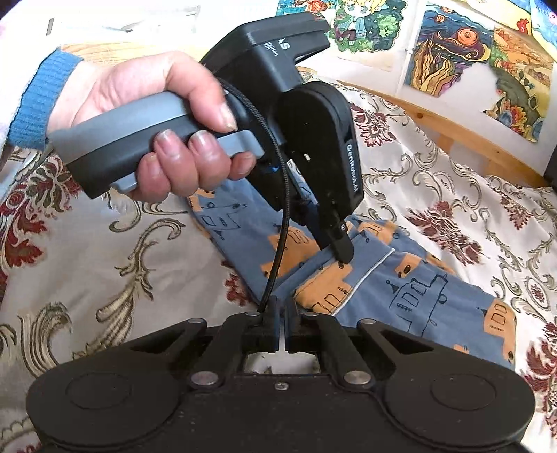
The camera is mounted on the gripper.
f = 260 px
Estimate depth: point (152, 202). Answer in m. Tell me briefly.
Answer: 0.134 m from the camera.
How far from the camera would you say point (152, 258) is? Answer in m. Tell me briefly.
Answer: Maybe 0.187 m.
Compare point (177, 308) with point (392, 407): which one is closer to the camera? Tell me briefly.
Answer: Going with point (392, 407).
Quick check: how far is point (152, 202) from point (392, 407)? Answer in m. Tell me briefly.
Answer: Around 0.145 m, point to point.
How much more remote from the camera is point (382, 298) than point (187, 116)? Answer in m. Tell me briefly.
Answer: By about 0.084 m.
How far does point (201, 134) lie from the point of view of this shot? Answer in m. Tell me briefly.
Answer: Somewhere near 0.123 m.
